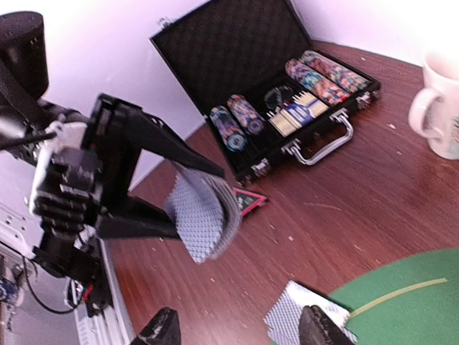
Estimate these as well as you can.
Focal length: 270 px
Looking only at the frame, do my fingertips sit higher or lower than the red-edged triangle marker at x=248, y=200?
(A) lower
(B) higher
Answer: (A) lower
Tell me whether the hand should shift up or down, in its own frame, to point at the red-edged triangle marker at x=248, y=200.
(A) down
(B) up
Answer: (A) down
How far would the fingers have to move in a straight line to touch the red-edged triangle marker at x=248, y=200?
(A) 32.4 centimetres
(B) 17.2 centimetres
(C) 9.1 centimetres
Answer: (A) 32.4 centimetres
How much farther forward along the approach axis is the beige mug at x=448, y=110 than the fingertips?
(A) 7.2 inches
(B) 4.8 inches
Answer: (A) 7.2 inches
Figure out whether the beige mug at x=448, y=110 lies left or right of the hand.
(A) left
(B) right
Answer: (B) right
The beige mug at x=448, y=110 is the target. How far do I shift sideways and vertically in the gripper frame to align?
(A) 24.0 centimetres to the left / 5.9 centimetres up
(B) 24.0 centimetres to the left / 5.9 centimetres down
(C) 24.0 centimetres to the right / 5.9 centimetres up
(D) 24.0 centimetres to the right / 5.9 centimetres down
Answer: (C) 24.0 centimetres to the right / 5.9 centimetres up
